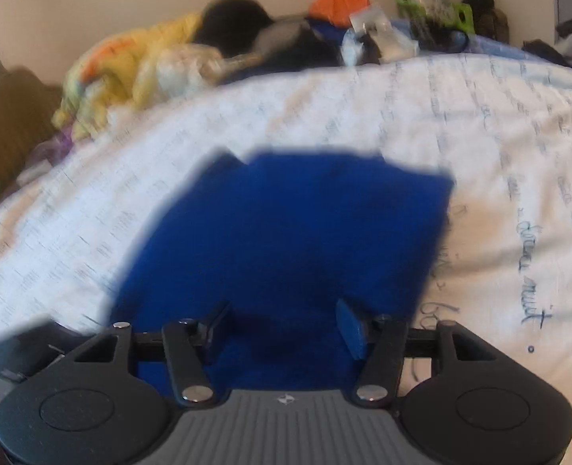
Question: What's the distance to pixel <505, 250> from the camera position? (in inches)
Answer: Pixel <505, 250> sits about 6.8 inches away.

Question: For my depth test, please say which of pixel <461, 235> and pixel <281, 73> is the farther object.
Answer: It would be pixel <281, 73>.

Question: How far off is pixel <179, 132> from whoever took this picture? (in inches)
Answer: Somewhere near 21.9 inches.

Question: what is distance of pixel <522, 232> to the camera
(in inches)
Answer: 6.9 inches or so.

